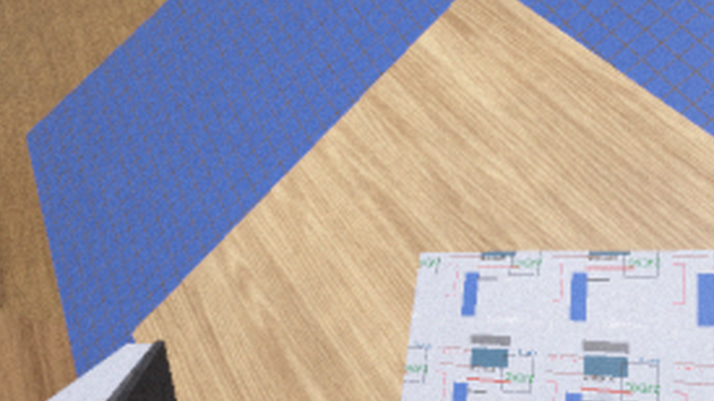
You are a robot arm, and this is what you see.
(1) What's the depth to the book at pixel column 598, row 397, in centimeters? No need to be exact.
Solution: 29 centimeters
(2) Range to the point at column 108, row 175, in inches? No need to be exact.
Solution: 23 inches
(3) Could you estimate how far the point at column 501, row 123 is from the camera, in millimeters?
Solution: 397 millimeters
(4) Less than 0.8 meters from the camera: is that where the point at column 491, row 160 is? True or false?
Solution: True
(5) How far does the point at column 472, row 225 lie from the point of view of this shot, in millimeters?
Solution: 383 millimeters
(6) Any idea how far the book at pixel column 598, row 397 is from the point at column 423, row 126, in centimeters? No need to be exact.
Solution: 20 centimeters
